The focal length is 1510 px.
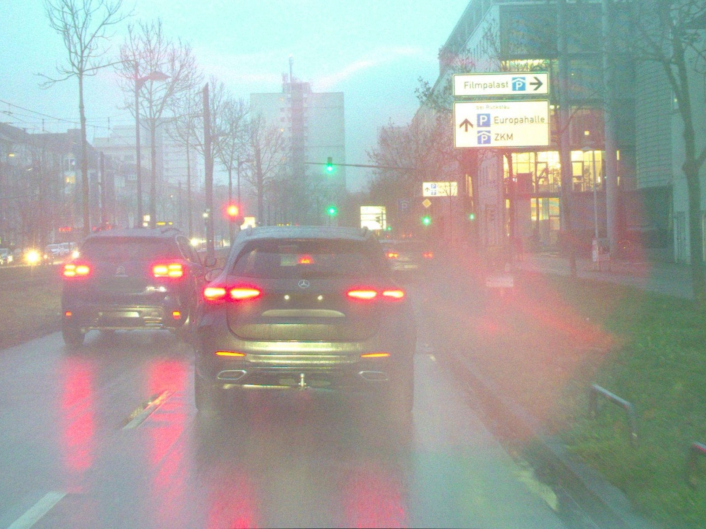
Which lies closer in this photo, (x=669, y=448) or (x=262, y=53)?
(x=669, y=448)

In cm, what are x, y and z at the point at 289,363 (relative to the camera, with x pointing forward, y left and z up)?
(1184, 50, -77)

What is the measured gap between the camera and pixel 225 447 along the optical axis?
463 inches

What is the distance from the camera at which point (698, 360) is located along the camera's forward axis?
1532 cm

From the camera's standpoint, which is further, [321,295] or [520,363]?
[520,363]

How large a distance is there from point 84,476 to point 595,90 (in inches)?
902

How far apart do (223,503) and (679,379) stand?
4.32m

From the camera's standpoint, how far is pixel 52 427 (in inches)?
463

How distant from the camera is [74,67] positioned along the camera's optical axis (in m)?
36.3

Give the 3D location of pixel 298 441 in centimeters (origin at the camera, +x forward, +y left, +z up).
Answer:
(1178, 43, -137)

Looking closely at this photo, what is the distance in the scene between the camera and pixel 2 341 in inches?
799

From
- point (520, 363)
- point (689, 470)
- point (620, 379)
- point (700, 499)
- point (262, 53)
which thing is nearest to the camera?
point (700, 499)

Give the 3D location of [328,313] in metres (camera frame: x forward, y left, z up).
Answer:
(11.87, 0.20, -0.38)

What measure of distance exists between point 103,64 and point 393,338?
26.5m

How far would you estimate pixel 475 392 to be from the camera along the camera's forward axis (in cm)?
1180

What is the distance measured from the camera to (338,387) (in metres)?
11.8

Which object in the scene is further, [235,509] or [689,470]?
[235,509]

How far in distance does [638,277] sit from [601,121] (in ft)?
23.6

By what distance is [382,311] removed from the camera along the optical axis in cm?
1188

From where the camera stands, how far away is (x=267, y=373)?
464 inches

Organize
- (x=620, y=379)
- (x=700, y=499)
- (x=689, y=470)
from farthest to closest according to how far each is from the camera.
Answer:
(x=620, y=379), (x=689, y=470), (x=700, y=499)

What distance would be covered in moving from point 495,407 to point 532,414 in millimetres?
337

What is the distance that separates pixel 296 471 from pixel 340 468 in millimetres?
343
